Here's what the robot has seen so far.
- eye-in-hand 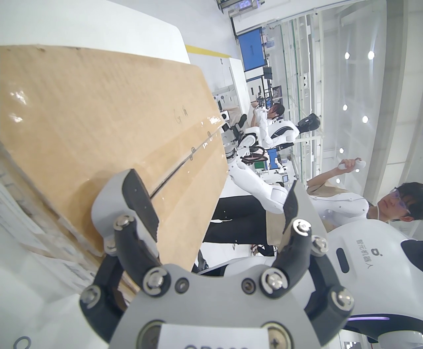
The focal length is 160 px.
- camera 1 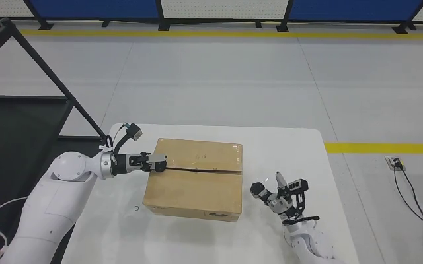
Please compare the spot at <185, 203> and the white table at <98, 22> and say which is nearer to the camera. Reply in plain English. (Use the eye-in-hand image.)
Of the two, the spot at <185, 203> and the white table at <98, 22>, the one nearest the camera is the spot at <185, 203>.

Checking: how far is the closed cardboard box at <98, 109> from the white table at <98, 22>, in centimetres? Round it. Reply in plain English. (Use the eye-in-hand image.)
Going straight from the closed cardboard box at <98, 109> to the white table at <98, 22> covers 33 cm.

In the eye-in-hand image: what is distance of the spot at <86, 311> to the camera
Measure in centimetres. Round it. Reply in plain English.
From the lens, the spot at <86, 311> is about 6 cm away.

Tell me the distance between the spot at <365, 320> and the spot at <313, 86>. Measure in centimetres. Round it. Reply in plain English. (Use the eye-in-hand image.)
Measured point to point, the spot at <365, 320> and the spot at <313, 86> are 675 cm apart.

